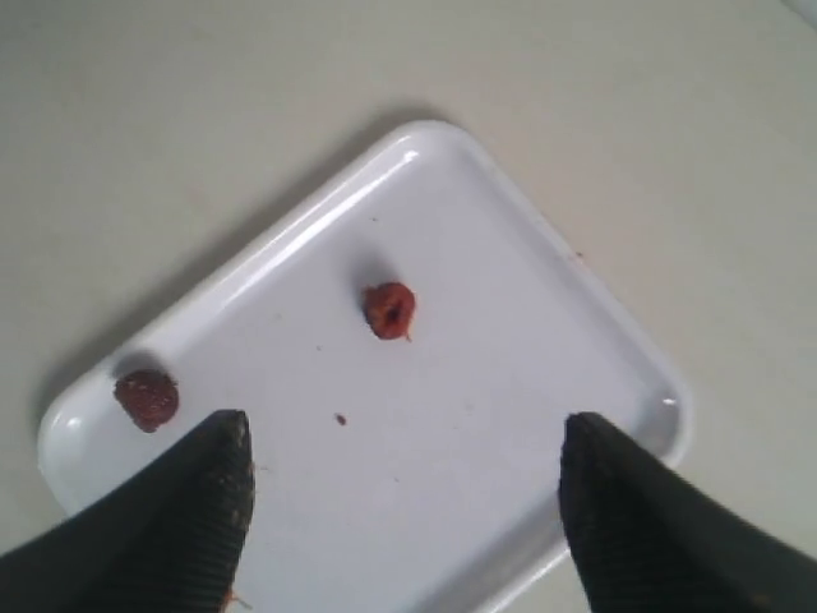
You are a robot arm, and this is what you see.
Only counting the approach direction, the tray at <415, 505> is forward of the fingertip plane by 13.5 cm.
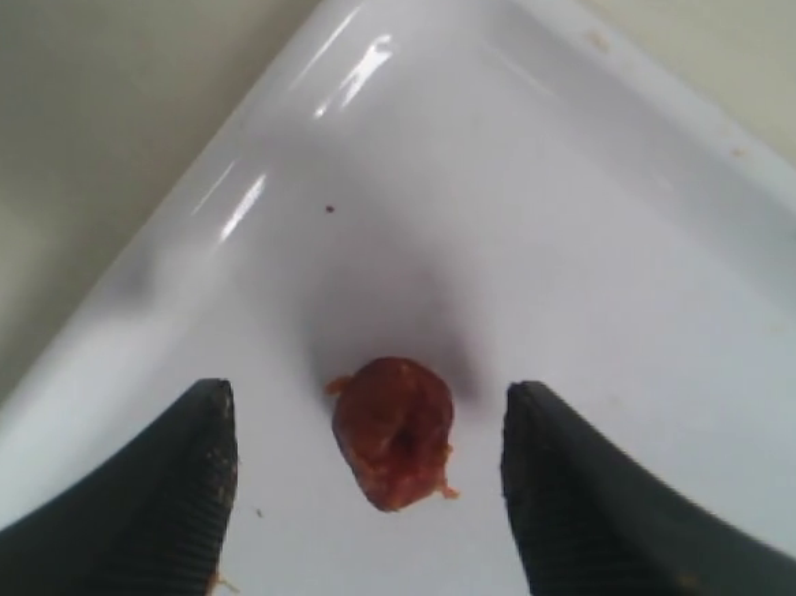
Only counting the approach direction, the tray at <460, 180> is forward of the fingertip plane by 3.6 cm.
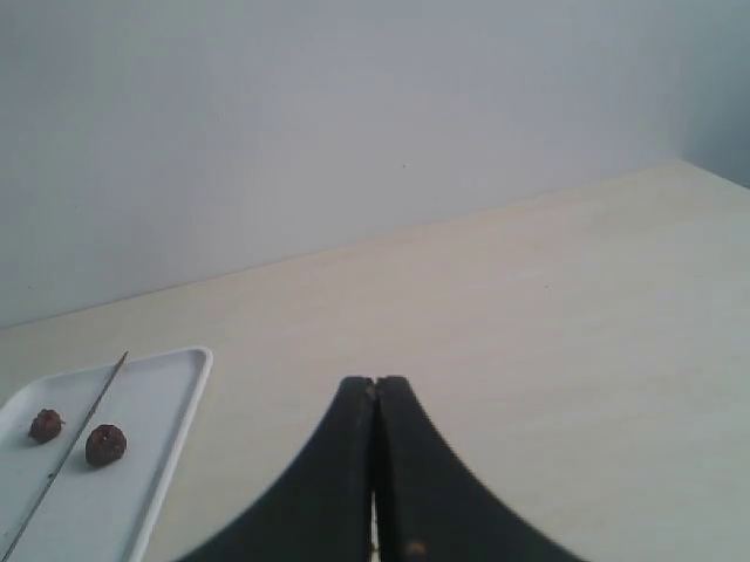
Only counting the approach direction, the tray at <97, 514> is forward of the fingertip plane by 20.6 cm.
